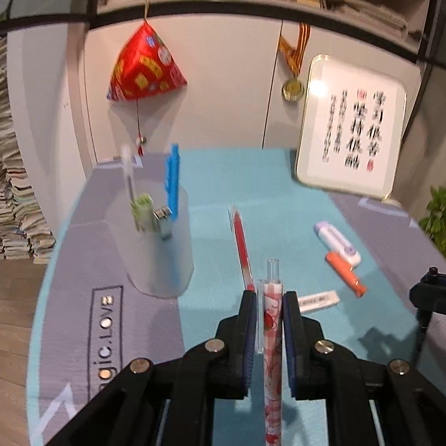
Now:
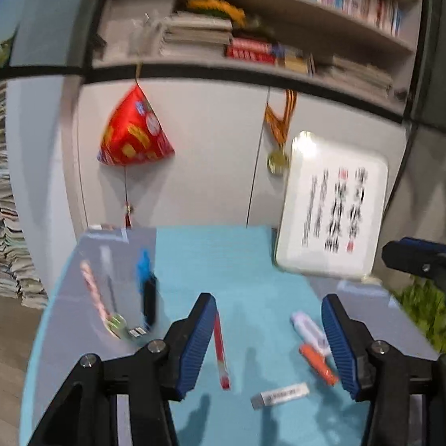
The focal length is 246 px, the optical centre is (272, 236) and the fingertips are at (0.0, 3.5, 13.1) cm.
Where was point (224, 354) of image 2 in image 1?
[248, 261]
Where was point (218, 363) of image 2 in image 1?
[242, 269]
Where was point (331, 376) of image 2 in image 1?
[360, 286]
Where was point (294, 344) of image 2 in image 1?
[319, 253]
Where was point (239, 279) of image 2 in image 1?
[261, 194]
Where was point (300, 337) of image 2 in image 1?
[325, 245]
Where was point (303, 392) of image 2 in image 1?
[334, 301]
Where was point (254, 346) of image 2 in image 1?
[279, 254]
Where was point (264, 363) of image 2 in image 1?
[290, 270]
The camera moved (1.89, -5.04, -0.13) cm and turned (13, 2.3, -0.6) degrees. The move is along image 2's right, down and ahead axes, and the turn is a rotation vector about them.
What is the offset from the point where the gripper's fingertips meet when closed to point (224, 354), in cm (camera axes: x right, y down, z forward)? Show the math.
In image 1: (248, 261)
Lens distortion: too large to triangulate
Depth ≈ 26.8 cm
Right of the camera ≈ -5.9 cm
Down from the camera ≈ 14.2 cm
From the fingertips = (right, down, depth) - fingertips = (-5.9, 14.2, 26.8) - (0.0, 3.5, 13.1) = (-5.9, 10.7, 13.7) cm
Would closing now pinch that exact spot? no
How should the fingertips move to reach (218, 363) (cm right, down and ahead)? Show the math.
In image 1: (242, 269)
Lens distortion: too large to triangulate
Depth ≈ 25.7 cm
Right of the camera ≈ -6.5 cm
Down from the camera ≈ 14.9 cm
From the fingertips = (right, down, depth) - fingertips = (-6.5, 14.9, 25.7) - (0.0, 3.5, 13.1) = (-6.5, 11.4, 12.6) cm
Would closing now pinch that exact spot? no
